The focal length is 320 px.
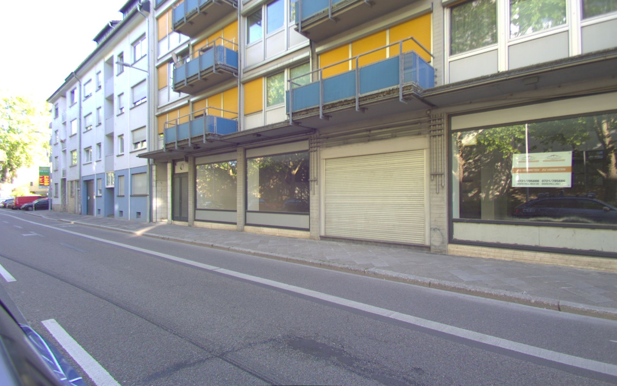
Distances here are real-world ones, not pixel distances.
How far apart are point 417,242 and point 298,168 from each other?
1379 cm

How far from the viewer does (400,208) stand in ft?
28.4

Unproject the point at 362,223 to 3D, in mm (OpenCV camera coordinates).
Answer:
(1738, 900, 9439)

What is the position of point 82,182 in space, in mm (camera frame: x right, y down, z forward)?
(-19895, -809, 28802)

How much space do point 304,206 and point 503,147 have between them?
41.2 feet

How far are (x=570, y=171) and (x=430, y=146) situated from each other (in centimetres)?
284

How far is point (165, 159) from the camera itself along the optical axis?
57.9 feet

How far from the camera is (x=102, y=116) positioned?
980 inches

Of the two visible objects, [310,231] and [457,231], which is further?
[310,231]

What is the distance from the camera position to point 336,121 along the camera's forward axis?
9.56m

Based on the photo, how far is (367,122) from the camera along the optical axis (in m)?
9.28

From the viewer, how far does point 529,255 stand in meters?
6.72

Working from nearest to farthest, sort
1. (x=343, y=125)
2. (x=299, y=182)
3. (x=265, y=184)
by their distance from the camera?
(x=343, y=125)
(x=265, y=184)
(x=299, y=182)

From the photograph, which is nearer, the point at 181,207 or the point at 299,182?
the point at 181,207

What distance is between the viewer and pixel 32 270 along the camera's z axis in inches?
272

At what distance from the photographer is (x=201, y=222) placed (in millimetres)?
15339

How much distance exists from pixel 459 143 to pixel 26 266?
35.3 feet

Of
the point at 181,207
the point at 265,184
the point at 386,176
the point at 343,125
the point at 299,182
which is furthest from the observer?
the point at 299,182

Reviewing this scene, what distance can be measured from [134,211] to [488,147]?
19.8m

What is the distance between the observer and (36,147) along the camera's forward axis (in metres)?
75.3

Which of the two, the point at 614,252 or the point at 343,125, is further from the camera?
the point at 343,125

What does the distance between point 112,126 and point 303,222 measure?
1962cm

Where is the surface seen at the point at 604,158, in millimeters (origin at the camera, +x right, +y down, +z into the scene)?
(12727, -1386, 13559)
